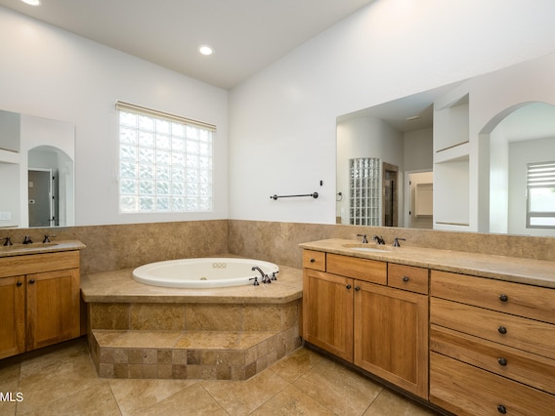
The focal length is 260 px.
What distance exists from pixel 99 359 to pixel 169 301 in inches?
22.7

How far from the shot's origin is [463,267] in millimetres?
1367

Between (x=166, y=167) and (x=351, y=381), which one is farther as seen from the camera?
(x=166, y=167)

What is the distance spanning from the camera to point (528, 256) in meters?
1.59

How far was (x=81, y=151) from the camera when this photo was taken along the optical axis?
8.16 feet

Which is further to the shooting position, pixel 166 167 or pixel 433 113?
pixel 166 167

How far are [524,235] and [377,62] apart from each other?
1670 mm

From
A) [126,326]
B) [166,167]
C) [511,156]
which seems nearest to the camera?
[511,156]

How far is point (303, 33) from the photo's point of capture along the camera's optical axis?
8.56 feet

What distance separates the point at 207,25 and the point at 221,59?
1.78 ft

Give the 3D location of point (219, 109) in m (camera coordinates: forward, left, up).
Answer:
(3.64, 0.85, 1.41)

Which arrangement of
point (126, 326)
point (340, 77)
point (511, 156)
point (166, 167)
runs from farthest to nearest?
point (166, 167) → point (340, 77) → point (126, 326) → point (511, 156)

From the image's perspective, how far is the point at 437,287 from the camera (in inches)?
56.9

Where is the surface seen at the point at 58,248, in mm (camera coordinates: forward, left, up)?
(1967, 1771, -326)

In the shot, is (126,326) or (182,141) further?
(182,141)

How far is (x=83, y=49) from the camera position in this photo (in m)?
2.50

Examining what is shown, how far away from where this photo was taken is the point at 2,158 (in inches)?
80.7

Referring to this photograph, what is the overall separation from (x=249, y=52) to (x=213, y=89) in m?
0.93

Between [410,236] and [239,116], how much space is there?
2641 millimetres

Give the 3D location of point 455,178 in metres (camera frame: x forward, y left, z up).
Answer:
(1.85, -1.24, 0.21)

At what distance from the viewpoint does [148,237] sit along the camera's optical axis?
2.91 meters

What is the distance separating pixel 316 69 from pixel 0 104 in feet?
9.48

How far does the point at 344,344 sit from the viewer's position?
185cm
